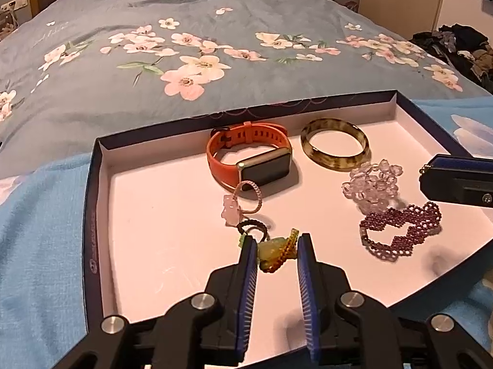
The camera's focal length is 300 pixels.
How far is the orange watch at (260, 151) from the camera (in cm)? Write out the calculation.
True size: about 6.2 cm
Endpoints: (208, 162), (291, 146)
Apparent size = sqrt((291 - 208)^2 + (162 - 146)^2) = 85 px
Depth = focal length * true size / apparent size = 300 * 6.2 / 85 = 21.9 cm
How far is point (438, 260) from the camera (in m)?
0.180
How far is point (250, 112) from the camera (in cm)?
25.0
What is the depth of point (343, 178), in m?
0.237
